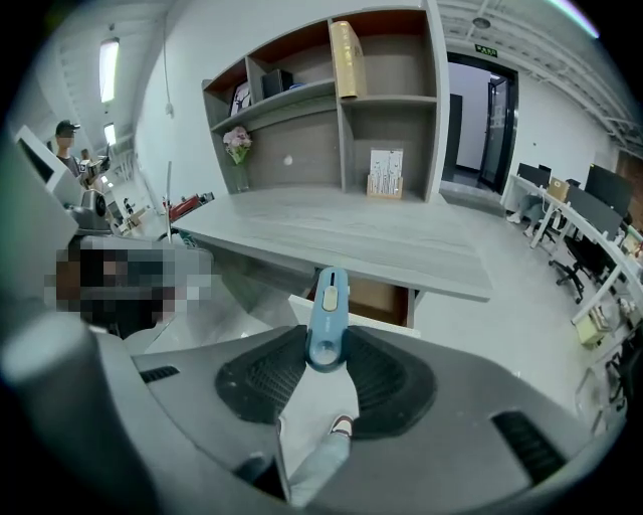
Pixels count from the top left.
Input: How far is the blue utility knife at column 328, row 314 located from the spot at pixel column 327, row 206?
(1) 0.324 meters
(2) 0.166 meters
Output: (1) 0.324 meters
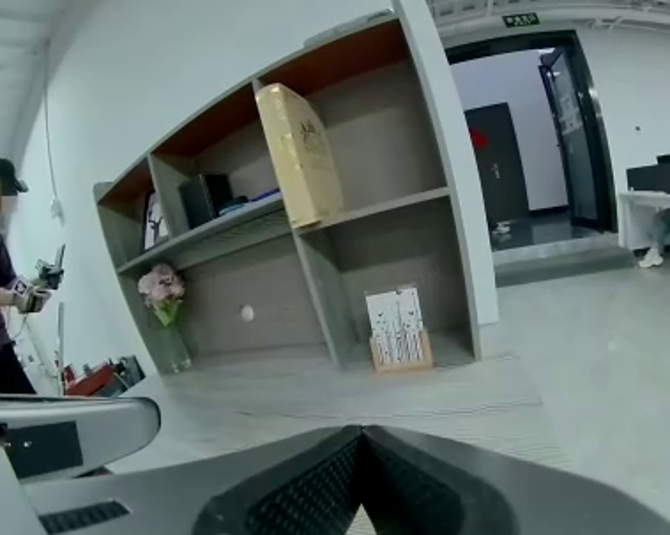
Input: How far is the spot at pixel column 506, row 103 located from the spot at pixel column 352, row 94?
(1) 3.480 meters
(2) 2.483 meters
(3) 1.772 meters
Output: (1) 3.480 meters
